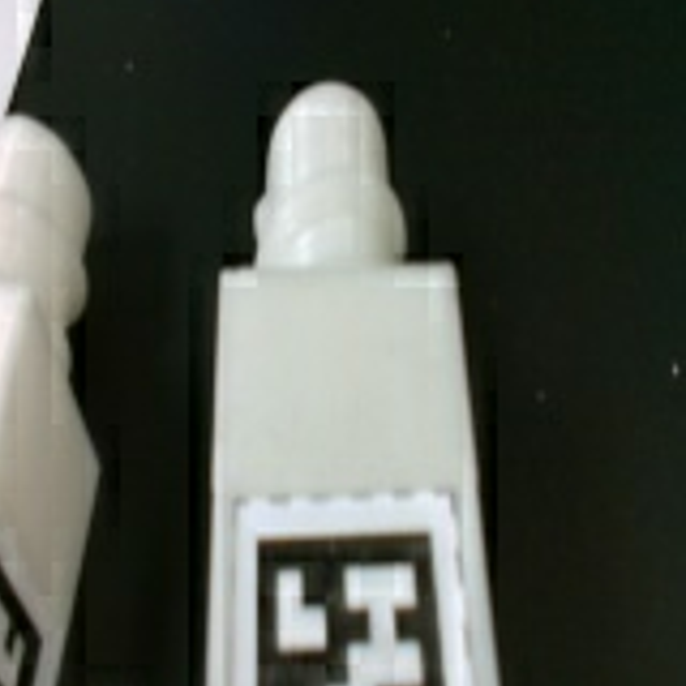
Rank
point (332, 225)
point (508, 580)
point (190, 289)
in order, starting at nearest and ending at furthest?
point (332, 225), point (508, 580), point (190, 289)

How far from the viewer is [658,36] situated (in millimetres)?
153

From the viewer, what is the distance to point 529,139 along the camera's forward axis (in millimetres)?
144

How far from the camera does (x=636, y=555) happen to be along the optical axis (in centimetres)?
11.2

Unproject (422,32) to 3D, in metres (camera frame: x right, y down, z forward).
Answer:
(0.018, -0.040, 0.157)

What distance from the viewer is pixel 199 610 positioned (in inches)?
4.35

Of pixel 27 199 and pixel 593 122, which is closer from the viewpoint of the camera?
pixel 27 199

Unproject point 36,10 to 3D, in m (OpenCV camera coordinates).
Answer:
(-0.077, -0.047, 0.167)

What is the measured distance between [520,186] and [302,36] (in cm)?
5.4

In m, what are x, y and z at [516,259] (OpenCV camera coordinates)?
(0.033, -0.009, 0.133)

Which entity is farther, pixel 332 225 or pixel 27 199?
pixel 27 199

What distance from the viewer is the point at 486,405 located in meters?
0.122

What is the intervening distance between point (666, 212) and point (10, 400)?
0.388ft

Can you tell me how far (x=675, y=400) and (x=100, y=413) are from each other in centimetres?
10.3

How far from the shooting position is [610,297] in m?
0.129

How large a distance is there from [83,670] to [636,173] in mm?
116

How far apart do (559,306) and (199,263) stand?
7.0 centimetres

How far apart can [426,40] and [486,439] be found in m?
0.060

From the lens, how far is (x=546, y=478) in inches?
4.60

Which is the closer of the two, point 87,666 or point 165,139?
point 87,666

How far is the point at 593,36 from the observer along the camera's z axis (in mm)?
154

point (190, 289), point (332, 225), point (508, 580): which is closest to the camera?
point (332, 225)

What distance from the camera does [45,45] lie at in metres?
0.162
